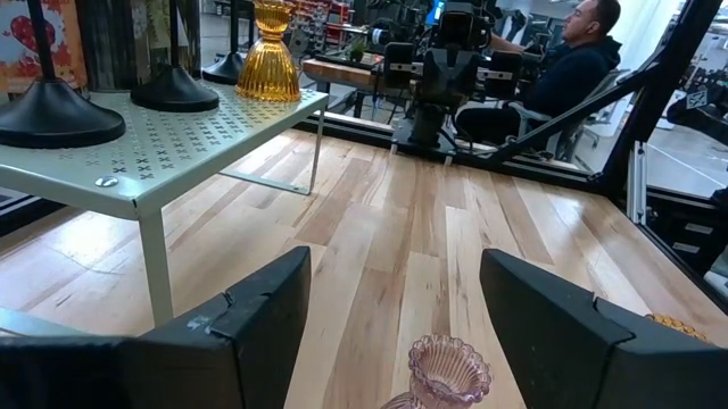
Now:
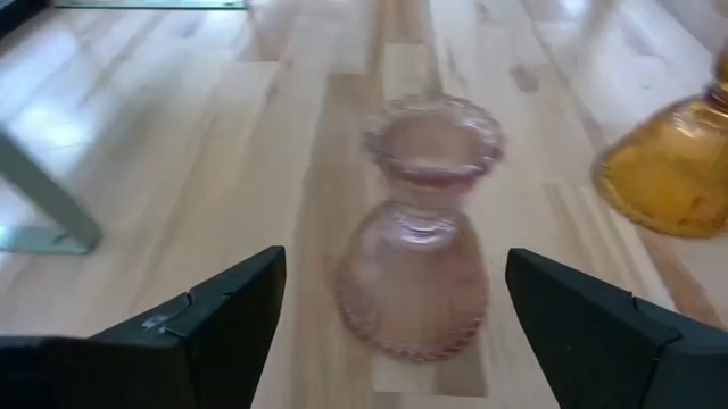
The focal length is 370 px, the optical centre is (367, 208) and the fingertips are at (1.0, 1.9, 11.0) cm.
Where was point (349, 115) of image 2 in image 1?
[377, 305]
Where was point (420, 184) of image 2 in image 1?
[437, 397]
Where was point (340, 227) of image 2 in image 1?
[361, 400]
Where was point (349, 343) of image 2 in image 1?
out of view
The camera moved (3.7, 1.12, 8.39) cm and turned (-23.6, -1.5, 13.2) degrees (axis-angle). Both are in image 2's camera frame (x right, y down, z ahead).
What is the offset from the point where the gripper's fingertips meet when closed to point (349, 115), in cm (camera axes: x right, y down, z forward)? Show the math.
Match in image 1: (377, 305)
Lens distortion: small
Corrected for the turn = (377, 305) rotated by (23.6, 1.5, -13.2) degrees = (390, 145)
Disparity in x = 390 - 349 = 41 px
Pixels from centre = 390 - 367 = 23 px
Depth = (focal length * move right - pixels from centre * move ahead) / disparity = (370 * 3.7 - 23 * 8.39) / 41 = (1369 - 192.97) / 41 = 1176.03 / 41 = 28.7 cm
Right of the camera = (x - centre x) * depth / focal length = (349 - 367) * 28.7 / 370 = -1.4 cm
Down from the camera = (y - centre y) * depth / focal length = (115 - 208) * 28.7 / 370 = -7.2 cm
Offset = (right, down, depth) - fingertips = (-1.4, -7.2, 28.7) - (1.0, 1.9, 11.0) = (-2.4, -9.1, 17.7) cm
Between the fingers? no
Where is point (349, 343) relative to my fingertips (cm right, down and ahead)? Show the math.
Match in image 1: out of view, so can't triangulate
Depth ~ 17.9 cm
Right of the camera = (x - centre x) * depth / focal length = (349 - 367) * 17.9 / 370 = -0.9 cm
Down from the camera = (y - centre y) * depth / focal length = (343 - 208) * 17.9 / 370 = 6.5 cm
Offset = (right, down, depth) - fingertips = (-0.9, 6.5, 17.9) - (1.0, 1.9, 11.0) = (-1.9, 4.6, 6.9) cm
Between the fingers? no
